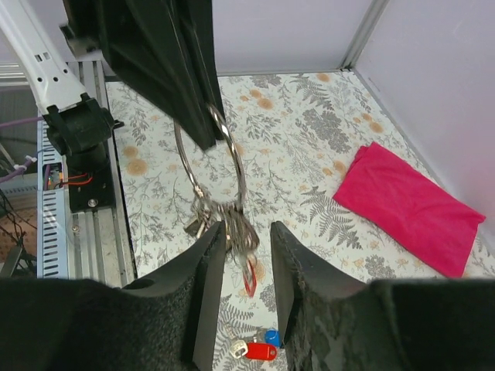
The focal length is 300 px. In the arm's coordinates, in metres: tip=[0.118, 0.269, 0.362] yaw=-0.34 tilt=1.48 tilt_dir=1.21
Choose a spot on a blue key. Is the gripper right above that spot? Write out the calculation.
Blue key: pixel (272, 338)
Where the gripper would land: (202, 339)
Gap right in the image ≈ 0.103 m
Gap up in the image ≈ 0.005 m
Image right, in the arm's axes = (cos(yaw), sin(yaw)) = (cos(-0.34), sin(-0.34)) = (0.943, -0.333)
Image up, in the arm's axes = (-sin(yaw), cos(yaw)) = (0.333, 0.943)
Move = gap right × image right + gap up × image up = 0.103 × (0.943, -0.333) + 0.005 × (0.333, 0.943) = (0.099, -0.030) m
New position = tip + move = (0.118, 0.269) + (0.099, -0.030) = (0.217, 0.239) m
Distance to move = √(0.099² + (-0.030)²) = 0.103 m
Lined up (within 0.02 m)? 0.103 ≥ 0.02, so no
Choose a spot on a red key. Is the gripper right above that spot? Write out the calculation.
Red key: pixel (258, 351)
Where the gripper would land: (202, 339)
Gap right in the image ≈ 0.081 m
Gap up in the image ≈ -0.015 m
Image right, in the arm's axes = (cos(yaw), sin(yaw)) = (cos(-0.34), sin(-0.34)) = (0.943, -0.333)
Image up, in the arm's axes = (-sin(yaw), cos(yaw)) = (0.333, 0.943)
Move = gap right × image right + gap up × image up = 0.081 × (0.943, -0.333) + (-0.015) × (0.333, 0.943) = (0.071, -0.041) m
New position = tip + move = (0.118, 0.269) + (0.071, -0.041) = (0.189, 0.228) m
Distance to move = √(0.071² + (-0.041)²) = 0.082 m
Lined up (within 0.02 m)? 0.082 ≥ 0.02, so no
